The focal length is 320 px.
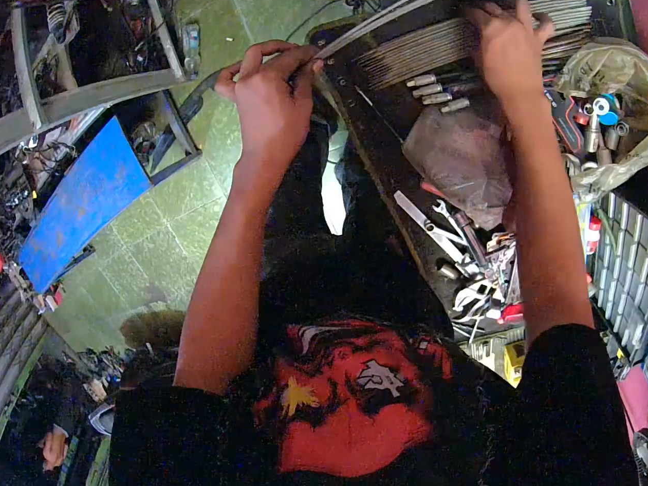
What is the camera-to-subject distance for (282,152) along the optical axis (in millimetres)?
296

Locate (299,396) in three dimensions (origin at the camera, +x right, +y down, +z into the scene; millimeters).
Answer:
(-24, 130, 249)

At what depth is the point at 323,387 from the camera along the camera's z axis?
0.267m

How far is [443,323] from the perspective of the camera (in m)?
0.416

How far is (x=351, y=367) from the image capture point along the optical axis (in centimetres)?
25.8

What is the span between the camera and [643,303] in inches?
11.54

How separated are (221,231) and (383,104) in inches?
10.26

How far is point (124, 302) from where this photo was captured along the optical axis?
1876 mm

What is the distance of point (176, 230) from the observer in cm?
146.7

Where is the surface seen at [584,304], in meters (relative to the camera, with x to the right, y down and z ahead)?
(0.261, 0.058, 0.236)

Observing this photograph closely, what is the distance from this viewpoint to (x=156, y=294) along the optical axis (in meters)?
1.694

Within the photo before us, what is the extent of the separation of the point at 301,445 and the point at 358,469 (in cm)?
4.8

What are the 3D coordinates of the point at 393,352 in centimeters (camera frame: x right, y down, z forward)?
(6.3, 10.3, 27.9)

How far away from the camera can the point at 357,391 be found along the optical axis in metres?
0.236
